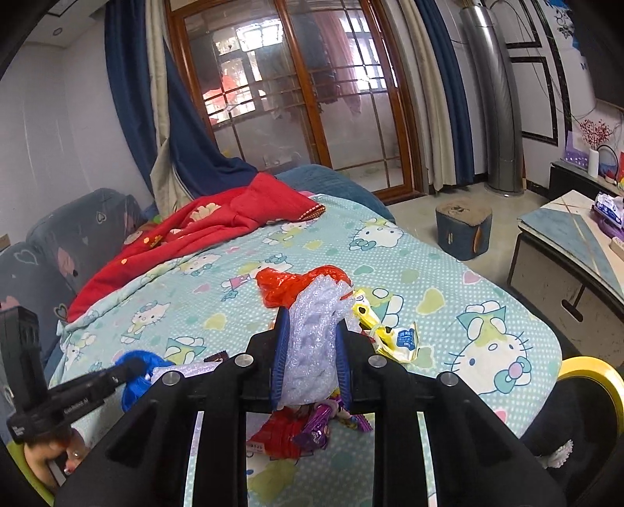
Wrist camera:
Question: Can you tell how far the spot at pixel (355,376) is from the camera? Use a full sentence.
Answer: In camera coordinates, the spot at pixel (355,376) has a depth of 7.2 centimeters.

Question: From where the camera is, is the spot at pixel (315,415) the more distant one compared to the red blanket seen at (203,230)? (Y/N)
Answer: N

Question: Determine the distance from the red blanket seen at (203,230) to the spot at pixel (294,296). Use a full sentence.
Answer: The direct distance between the red blanket seen at (203,230) and the spot at pixel (294,296) works out to 37.6 centimeters.

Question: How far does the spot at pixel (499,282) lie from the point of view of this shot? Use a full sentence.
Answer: Looking through the camera, the spot at pixel (499,282) is about 88.7 centimeters away.

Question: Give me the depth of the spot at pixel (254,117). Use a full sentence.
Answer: The camera is separated from the spot at pixel (254,117) by 153.4 centimeters.

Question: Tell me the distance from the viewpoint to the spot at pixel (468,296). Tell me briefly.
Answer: The depth of the spot at pixel (468,296) is 23.7 centimeters.

